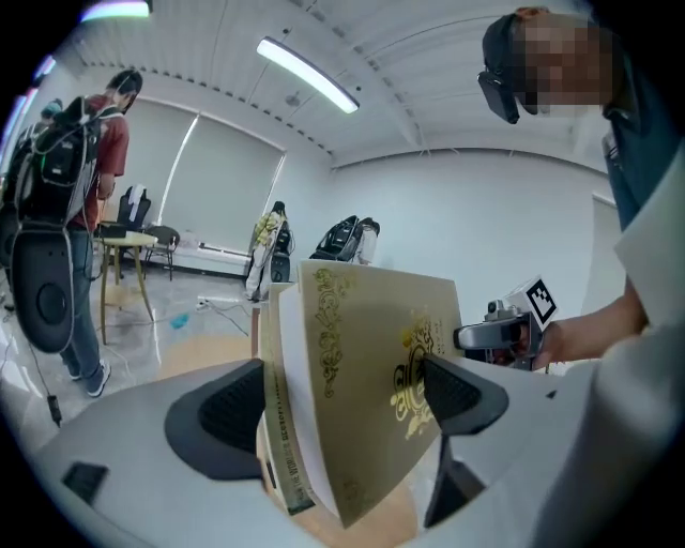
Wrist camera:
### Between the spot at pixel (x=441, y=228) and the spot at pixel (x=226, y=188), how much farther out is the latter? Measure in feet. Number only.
1.9

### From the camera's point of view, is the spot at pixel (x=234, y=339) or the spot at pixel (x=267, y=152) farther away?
spot at pixel (x=267, y=152)

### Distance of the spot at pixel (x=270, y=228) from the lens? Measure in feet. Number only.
6.4

